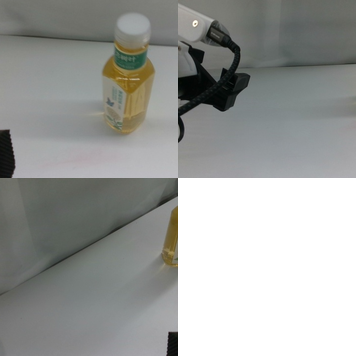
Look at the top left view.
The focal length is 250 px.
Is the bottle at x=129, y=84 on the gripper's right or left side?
Right
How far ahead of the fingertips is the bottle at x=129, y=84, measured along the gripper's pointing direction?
Roughly 18.4 centimeters
